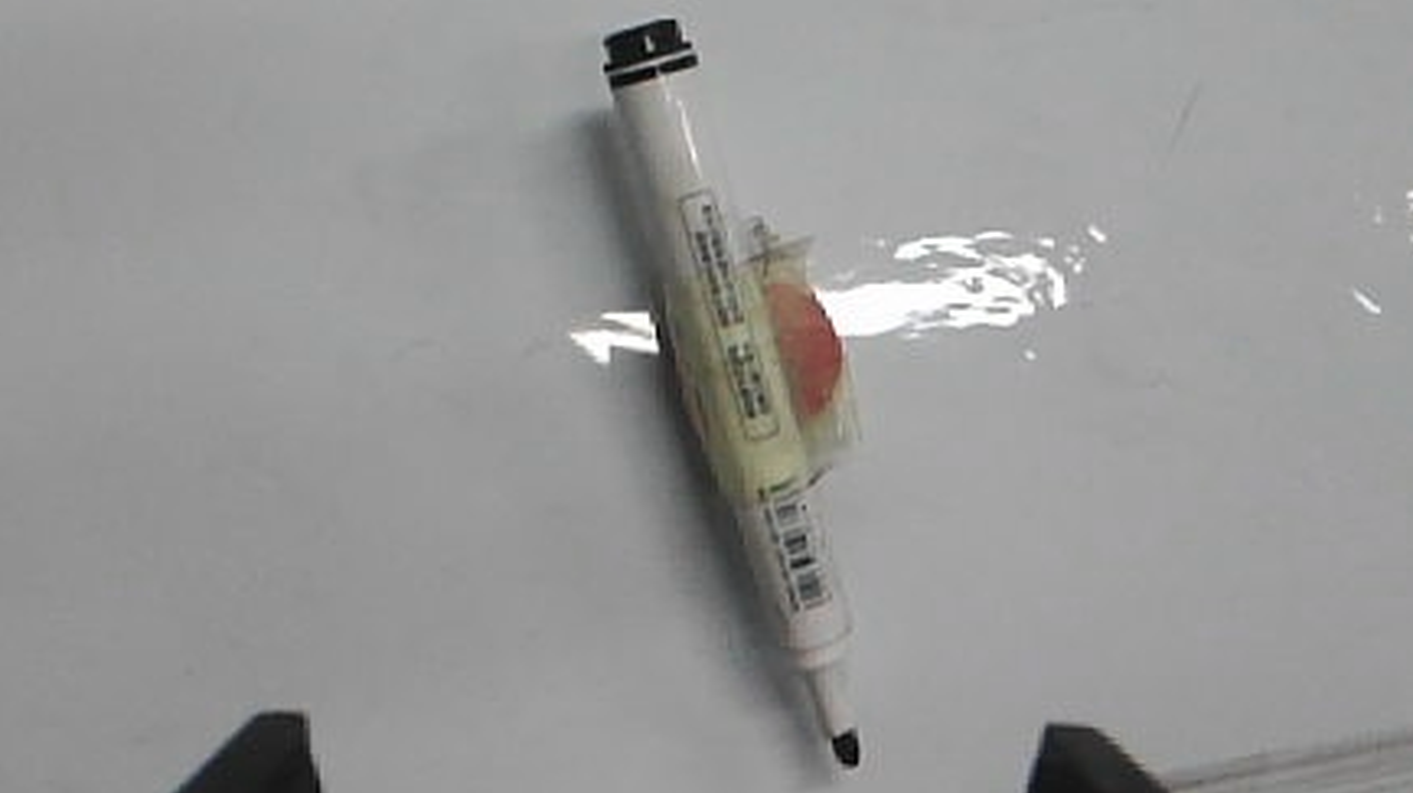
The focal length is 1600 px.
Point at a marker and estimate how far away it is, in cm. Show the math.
Position in the image: (716, 327)
Endpoints: (654, 25), (803, 687)
Size in pixels = sqrt((803 - 654)**2 + (687 - 25)**2) = 679 px
True size ~ 12.0 cm
Distance = focal length * true size / size in pixels = 1600 * 12.0 / 679 = 28.3 cm
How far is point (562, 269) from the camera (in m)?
0.290
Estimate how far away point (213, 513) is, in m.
0.287
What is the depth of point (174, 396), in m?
0.284
